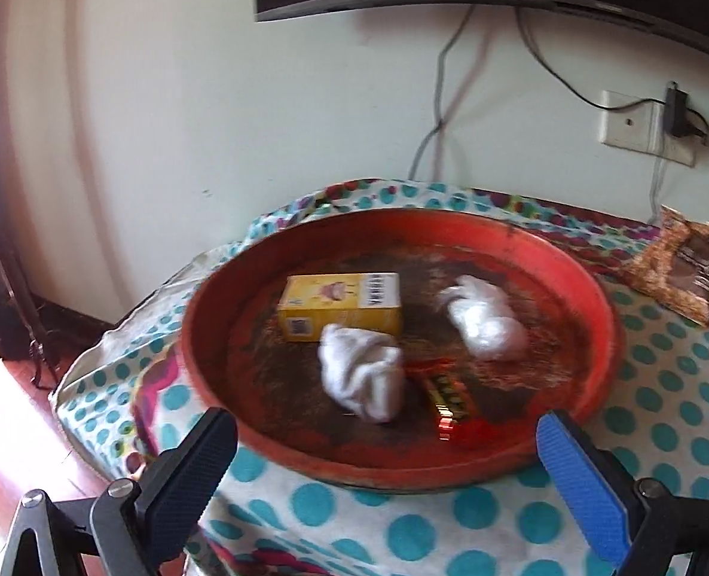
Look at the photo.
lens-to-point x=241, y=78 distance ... 584 millimeters.
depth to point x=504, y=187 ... 531 millimeters.
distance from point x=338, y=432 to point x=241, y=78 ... 641 millimeters.
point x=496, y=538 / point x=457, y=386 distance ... 89 millimeters.
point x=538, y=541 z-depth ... 129 millimeters.
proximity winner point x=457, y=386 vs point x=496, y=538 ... Point x=496, y=538.
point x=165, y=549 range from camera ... 59 millimeters.
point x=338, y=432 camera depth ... 203 millimeters.
